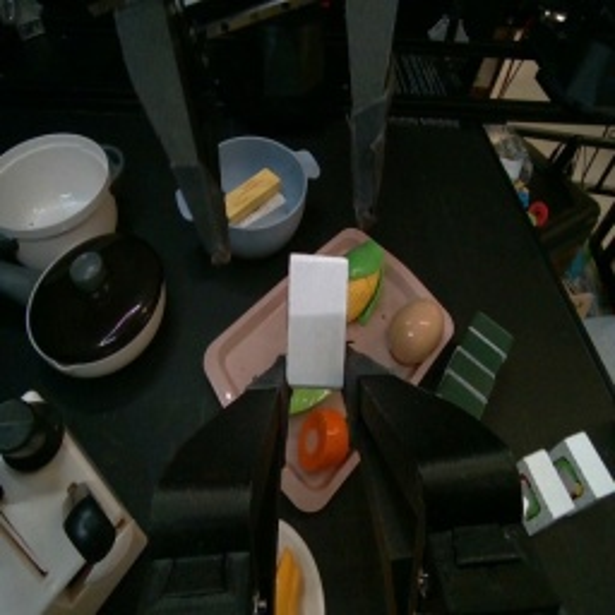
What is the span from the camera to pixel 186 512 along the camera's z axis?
0.07 metres

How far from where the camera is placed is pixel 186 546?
0.227 feet

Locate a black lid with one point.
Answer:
(92, 301)

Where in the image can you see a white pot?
[54,183]

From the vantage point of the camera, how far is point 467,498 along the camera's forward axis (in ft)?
0.23

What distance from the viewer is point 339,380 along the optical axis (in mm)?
127

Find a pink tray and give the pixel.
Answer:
[241, 361]

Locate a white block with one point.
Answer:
[315,325]

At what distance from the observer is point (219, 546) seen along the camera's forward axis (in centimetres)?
6.9

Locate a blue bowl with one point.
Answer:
(282, 224)

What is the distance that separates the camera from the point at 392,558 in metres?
0.10
